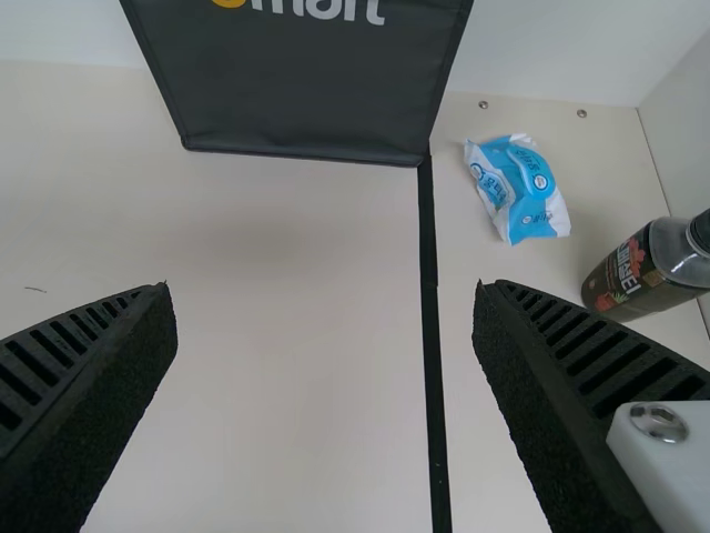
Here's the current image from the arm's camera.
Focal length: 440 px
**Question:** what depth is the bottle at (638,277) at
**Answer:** 39.0 cm.

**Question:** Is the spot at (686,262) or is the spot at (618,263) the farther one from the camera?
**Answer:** The spot at (618,263).

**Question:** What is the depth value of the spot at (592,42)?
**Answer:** 52.6 cm.

